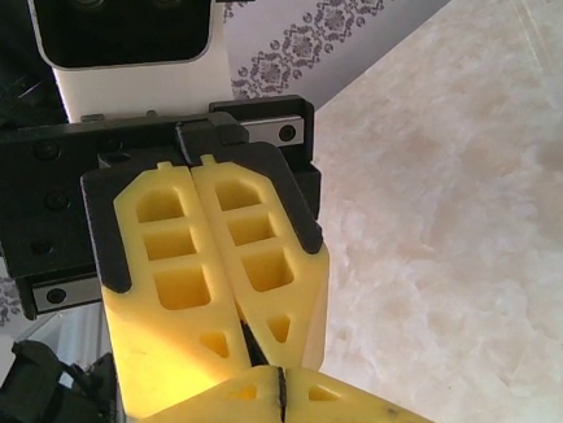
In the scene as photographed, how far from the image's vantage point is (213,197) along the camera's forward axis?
12.8 cm

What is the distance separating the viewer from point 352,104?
27.13 inches

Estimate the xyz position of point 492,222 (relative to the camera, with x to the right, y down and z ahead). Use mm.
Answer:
(178, 9, 430)

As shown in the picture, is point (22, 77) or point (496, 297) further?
point (496, 297)

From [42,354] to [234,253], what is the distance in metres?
0.495

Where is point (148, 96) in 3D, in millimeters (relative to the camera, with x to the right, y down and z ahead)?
(-40, -35, 154)

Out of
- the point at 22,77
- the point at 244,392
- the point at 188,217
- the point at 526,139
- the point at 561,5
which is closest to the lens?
the point at 244,392

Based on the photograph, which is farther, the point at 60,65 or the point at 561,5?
the point at 561,5

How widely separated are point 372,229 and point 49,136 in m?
0.409

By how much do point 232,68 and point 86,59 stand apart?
0.617m

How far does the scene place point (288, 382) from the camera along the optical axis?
0.274 ft

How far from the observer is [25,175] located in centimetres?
13.8

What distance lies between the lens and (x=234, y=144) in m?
0.145

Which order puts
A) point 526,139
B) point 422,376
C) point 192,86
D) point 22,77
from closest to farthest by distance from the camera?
point 192,86 → point 22,77 → point 422,376 → point 526,139

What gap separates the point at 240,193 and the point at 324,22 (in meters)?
0.658

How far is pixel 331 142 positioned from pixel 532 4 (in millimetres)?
285

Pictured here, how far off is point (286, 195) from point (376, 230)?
15.29 inches

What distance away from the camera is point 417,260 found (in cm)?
45.4

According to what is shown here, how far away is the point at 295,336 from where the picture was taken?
0.342 feet

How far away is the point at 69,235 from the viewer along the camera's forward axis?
0.151 metres

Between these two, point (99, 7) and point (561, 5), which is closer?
point (99, 7)

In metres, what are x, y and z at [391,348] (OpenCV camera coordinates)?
(0.088, 0.110, 0.413)

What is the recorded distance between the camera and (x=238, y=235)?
0.124m
